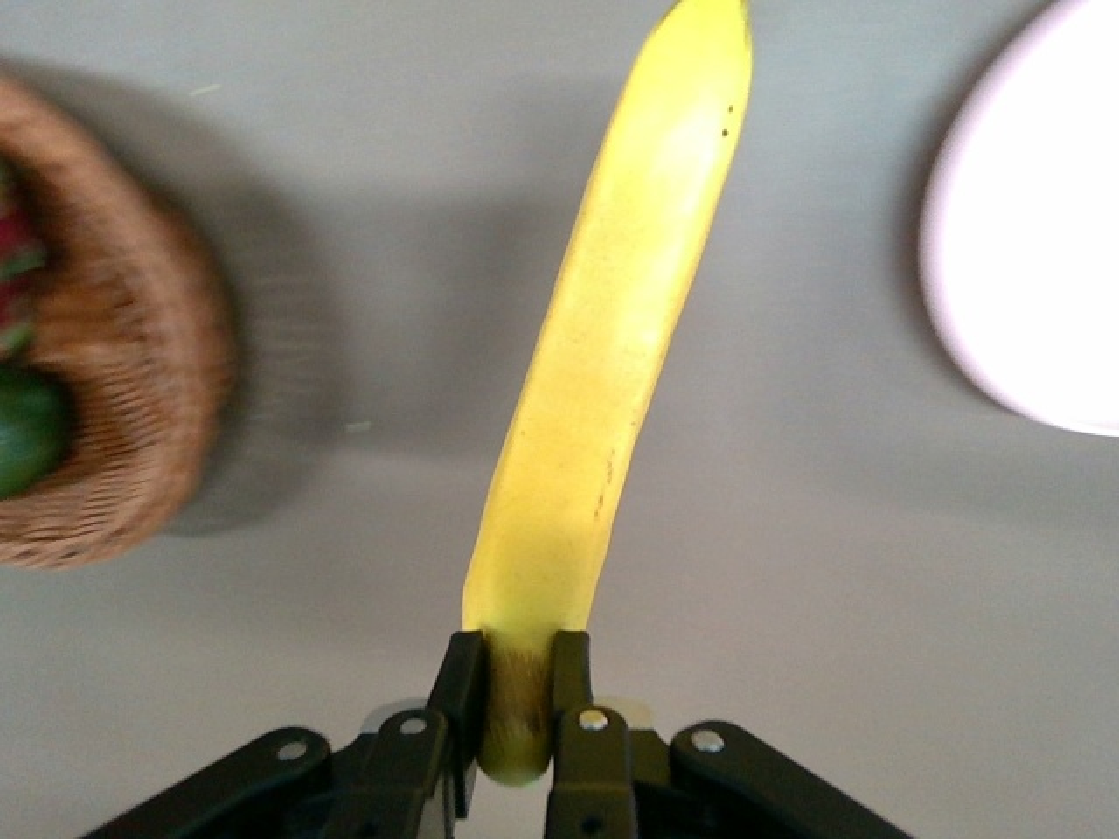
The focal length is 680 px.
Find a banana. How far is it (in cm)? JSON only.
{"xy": [635, 249], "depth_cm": 15.4}
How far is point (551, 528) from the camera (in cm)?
16.0
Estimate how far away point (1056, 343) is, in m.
0.305
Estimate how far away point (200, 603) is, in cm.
43.1
